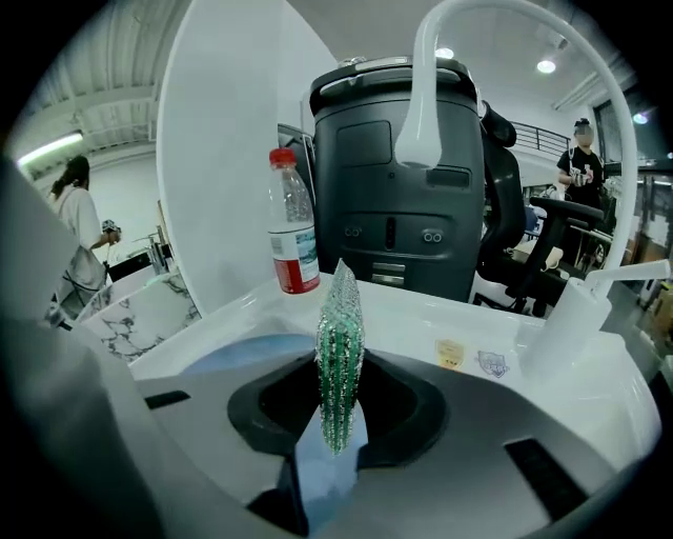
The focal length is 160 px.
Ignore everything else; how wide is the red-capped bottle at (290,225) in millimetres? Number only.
56

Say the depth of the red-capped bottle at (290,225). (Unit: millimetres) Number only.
186

